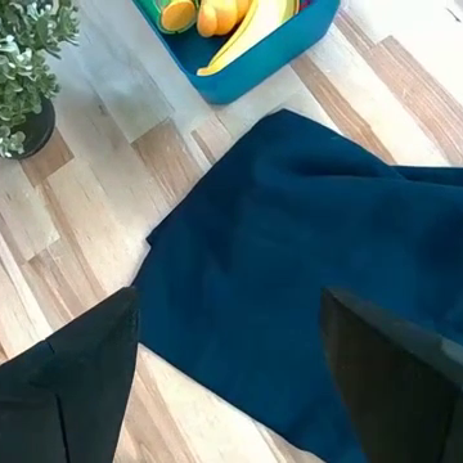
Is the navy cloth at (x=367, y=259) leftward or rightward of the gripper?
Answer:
right
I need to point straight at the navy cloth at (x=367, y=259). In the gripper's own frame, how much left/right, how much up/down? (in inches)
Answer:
4.1 right / 2.3 down
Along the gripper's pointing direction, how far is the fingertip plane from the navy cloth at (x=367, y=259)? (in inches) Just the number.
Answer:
6.2
